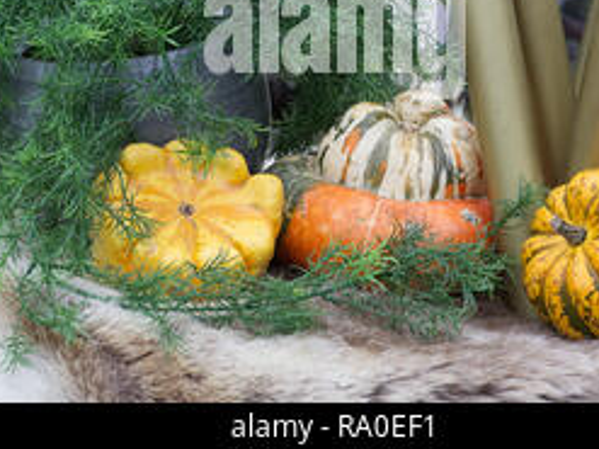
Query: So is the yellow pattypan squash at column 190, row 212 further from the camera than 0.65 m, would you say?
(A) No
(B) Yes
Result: (B)
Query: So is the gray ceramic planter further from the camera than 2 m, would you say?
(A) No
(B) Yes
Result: (A)
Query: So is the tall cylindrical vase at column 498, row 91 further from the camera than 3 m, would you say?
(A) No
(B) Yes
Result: (A)
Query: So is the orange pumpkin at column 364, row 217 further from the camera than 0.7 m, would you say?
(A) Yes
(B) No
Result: (A)
